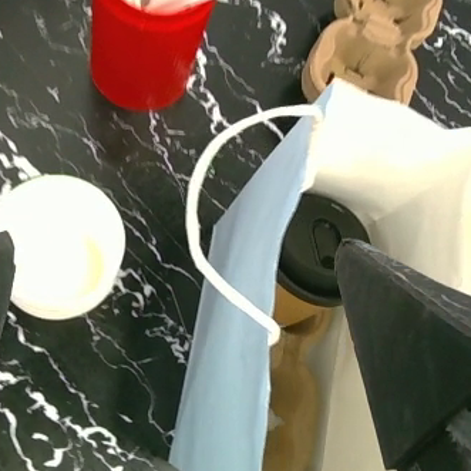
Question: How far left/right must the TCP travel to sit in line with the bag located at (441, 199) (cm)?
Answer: 16.7 cm right.

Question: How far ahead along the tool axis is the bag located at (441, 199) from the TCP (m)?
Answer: 0.142 m.

